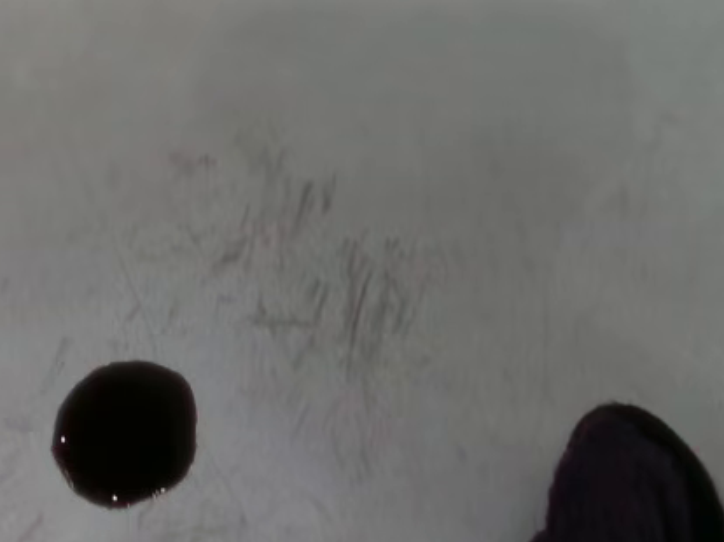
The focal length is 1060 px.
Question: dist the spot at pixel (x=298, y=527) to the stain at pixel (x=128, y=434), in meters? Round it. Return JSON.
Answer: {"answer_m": 0.04}

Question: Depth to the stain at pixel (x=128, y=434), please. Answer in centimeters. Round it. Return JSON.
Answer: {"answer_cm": 22}

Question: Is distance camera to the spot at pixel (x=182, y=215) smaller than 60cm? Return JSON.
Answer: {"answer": true}

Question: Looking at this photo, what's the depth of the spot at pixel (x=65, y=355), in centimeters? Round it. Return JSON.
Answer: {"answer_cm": 23}

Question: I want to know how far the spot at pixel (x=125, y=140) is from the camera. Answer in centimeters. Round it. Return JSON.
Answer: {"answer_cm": 26}

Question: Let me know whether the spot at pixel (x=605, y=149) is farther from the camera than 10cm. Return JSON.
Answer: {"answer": true}

